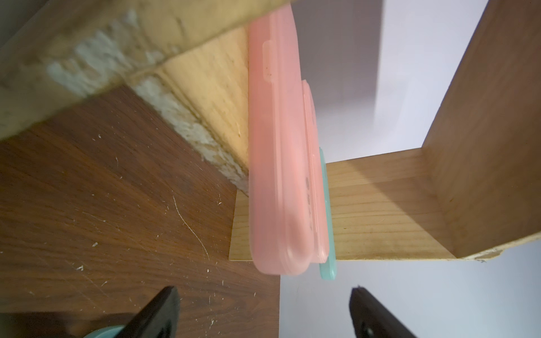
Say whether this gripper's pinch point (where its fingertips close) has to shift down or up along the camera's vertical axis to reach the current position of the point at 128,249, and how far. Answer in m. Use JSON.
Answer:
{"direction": "down", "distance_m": 0.027}

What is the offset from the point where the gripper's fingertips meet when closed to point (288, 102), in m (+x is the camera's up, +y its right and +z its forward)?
(0.096, 0.010, 0.018)

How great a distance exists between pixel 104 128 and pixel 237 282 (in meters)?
0.39

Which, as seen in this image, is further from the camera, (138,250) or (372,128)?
(372,128)

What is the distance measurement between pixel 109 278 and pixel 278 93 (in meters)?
0.27

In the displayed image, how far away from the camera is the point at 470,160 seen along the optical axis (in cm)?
23.9

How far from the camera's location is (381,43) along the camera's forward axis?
35.3cm

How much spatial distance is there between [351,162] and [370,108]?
0.16 metres

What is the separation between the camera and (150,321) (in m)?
0.07

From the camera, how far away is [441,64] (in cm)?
37.7

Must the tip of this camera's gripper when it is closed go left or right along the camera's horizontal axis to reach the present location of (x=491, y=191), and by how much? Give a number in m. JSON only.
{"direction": "right", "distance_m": 0.246}

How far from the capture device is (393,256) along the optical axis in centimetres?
32.5

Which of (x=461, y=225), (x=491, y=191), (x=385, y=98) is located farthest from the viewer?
(x=385, y=98)

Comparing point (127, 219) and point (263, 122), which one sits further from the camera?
point (127, 219)

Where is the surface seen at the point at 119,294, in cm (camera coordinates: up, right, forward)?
(-12.3, -18.1, 22.5)

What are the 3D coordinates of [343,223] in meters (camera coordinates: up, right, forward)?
(-0.073, 0.143, 0.374)

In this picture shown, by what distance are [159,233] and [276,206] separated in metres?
0.27

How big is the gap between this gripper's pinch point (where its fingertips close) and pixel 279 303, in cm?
72.2

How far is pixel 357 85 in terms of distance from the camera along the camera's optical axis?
0.43m

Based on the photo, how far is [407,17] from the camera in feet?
1.04

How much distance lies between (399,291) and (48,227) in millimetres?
841

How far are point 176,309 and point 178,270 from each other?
252 millimetres

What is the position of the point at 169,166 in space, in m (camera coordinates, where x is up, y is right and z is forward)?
(0.026, -0.170, 0.318)

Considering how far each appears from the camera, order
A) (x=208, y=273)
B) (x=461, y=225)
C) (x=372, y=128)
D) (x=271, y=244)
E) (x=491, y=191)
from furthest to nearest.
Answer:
(x=372, y=128) > (x=208, y=273) > (x=461, y=225) > (x=491, y=191) > (x=271, y=244)

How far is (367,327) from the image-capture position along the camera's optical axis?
0.07 metres

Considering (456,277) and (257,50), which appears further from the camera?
(456,277)

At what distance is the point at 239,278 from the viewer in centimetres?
47.6
